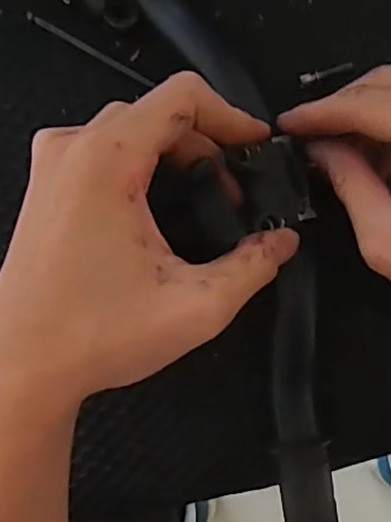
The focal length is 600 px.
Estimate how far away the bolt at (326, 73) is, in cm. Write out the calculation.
Edges: (299, 82), (354, 67)
True size ≈ 2.7 cm
Size in pixels = √((354 - 299)² + (82 - 67)²) = 57 px
Depth = focal length × true size / size in pixels = 600 × 2.7 / 57 = 28.4 cm
